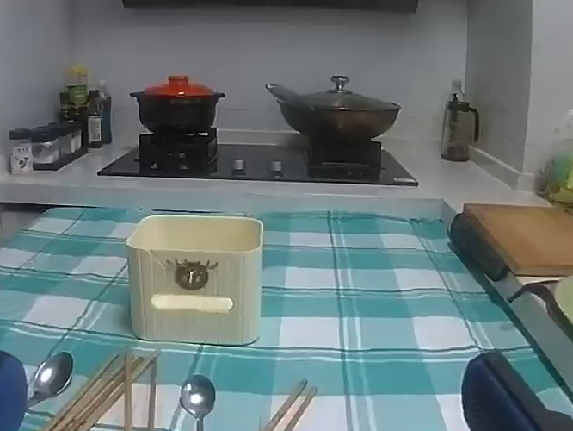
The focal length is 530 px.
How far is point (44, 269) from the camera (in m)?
0.821
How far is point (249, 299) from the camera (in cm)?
61.7
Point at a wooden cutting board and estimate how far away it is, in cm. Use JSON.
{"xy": [535, 240], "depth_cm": 75.0}
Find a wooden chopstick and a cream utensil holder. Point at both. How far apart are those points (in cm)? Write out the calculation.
Wooden chopstick: pixel (292, 422), depth ≈ 48.4 cm
Cream utensil holder: pixel (191, 267), depth ≈ 59.9 cm
Gap across the image ≈ 17.6 cm
Depth gap = 59.9 − 48.4 = 11.5 cm
Total distance = √(gap across the image² + depth gap²) = √(17.6² + 11.5²) = 21.0 cm
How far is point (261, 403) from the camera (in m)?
0.517
